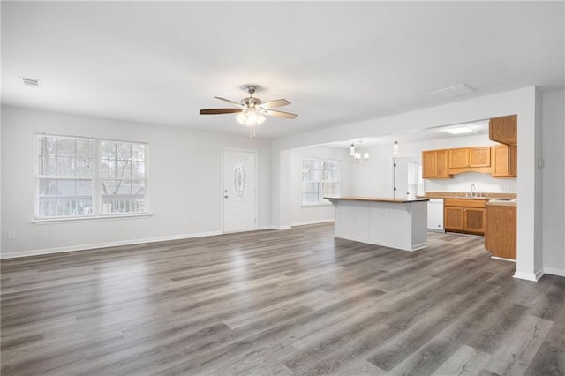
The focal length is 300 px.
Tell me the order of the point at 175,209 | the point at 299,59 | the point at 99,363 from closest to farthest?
the point at 99,363 < the point at 299,59 < the point at 175,209

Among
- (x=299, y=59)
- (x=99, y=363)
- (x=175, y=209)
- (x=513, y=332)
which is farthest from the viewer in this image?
(x=175, y=209)

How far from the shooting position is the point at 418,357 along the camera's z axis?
6.68 feet

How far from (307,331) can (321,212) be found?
23.4 feet

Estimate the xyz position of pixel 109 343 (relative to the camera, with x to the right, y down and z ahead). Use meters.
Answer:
(-1.30, 1.17, 2.22)

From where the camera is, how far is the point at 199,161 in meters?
6.80

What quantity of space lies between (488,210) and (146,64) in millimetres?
5381

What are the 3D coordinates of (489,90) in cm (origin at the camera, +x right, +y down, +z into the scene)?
(269, -127, 385)

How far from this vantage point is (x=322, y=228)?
8.18 metres

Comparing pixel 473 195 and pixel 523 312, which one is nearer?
pixel 523 312

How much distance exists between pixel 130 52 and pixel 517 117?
4.66 meters

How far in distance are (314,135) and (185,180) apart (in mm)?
3087

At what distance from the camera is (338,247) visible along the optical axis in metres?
5.56

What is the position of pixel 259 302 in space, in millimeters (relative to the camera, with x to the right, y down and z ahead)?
(-237, 1160, 3002)

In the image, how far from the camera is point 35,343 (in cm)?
223

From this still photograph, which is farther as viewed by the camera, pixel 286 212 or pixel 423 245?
pixel 286 212

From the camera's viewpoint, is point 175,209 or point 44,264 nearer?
point 44,264

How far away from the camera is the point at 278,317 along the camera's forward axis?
266cm

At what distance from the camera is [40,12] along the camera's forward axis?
2.21m

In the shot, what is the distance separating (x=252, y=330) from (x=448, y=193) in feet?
23.5

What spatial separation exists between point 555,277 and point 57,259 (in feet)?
23.3

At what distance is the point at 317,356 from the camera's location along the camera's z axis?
2062 mm

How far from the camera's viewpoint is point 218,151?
707cm
